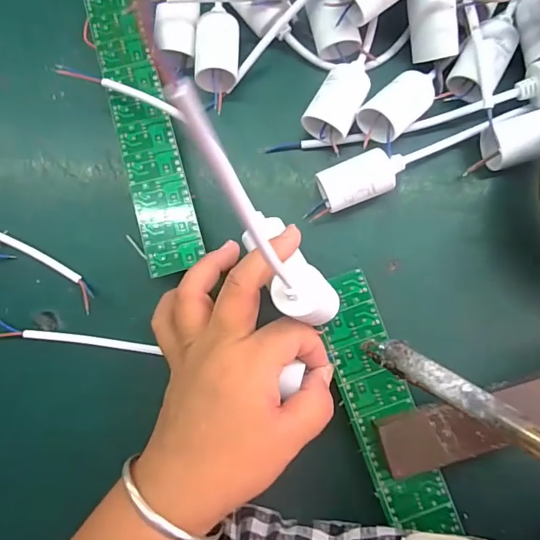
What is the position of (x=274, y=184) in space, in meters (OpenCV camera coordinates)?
(0.003, -0.057, 0.296)

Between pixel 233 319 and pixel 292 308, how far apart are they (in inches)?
1.29

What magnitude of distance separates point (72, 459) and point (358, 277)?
0.269m

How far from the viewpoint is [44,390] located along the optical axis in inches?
14.02

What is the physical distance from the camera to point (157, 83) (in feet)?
0.961

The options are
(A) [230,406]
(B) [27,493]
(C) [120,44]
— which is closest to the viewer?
(A) [230,406]

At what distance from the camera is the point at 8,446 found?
0.338 metres

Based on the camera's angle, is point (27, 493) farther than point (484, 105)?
Yes

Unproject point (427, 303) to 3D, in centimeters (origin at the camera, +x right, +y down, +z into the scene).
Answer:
(10.0, 2.0, 28.5)

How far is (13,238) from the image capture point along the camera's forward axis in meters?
0.307

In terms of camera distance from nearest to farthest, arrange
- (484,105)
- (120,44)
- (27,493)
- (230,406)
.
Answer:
(230,406), (484,105), (120,44), (27,493)

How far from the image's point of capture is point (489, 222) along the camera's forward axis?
282 millimetres

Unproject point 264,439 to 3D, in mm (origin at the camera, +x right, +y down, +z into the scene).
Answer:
(-2, 82, 225)

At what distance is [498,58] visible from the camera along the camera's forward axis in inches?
10.38

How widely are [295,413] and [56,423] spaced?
22.4cm

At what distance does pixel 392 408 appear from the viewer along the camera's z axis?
27.1 cm

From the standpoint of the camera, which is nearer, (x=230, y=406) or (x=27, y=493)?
(x=230, y=406)

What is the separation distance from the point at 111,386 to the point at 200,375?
0.614 ft

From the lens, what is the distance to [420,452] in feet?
0.830

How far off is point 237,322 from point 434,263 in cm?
13.5

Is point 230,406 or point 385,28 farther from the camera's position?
point 385,28

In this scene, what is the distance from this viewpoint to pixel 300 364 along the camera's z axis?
0.262 metres
